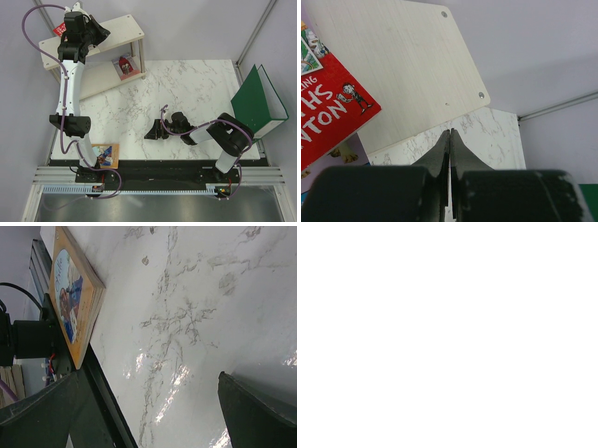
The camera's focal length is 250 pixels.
**Question:** What distance along the pointing axis separates the jaws from the orange-brown book seen at (72, 296) in centimetres?
**Answer:** 19.6 centimeters.

**Question:** Which way should the end effector shift to line up with the orange-brown book seen at (72, 296), left or right?
**Answer:** Left.

